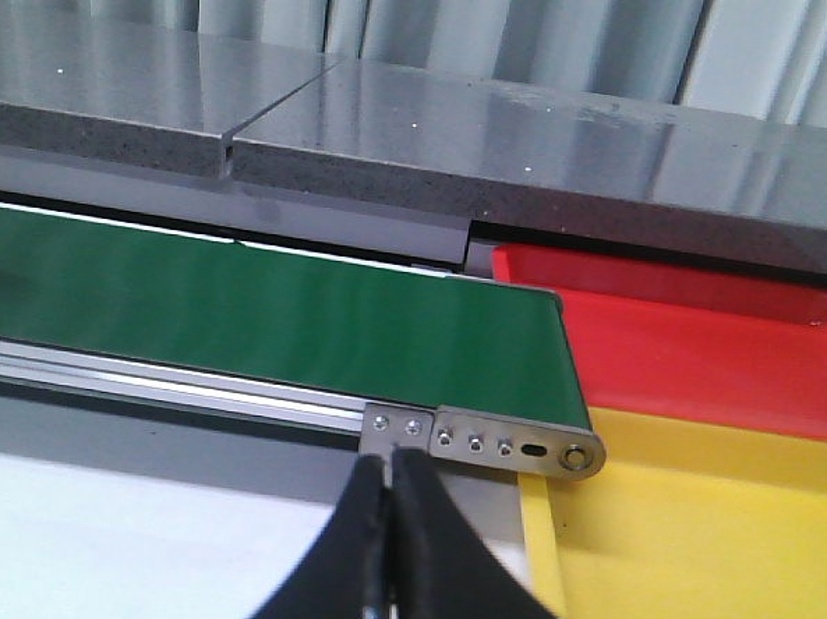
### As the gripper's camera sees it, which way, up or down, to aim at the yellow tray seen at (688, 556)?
down

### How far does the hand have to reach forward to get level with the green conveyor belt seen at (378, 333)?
25.4 centimetres

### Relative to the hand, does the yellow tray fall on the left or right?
right

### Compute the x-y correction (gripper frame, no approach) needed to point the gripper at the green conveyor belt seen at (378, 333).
0.8 centimetres left / 7.0 centimetres down

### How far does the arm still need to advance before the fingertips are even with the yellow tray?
18.8 centimetres

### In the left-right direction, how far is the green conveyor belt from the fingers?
0.8 centimetres left

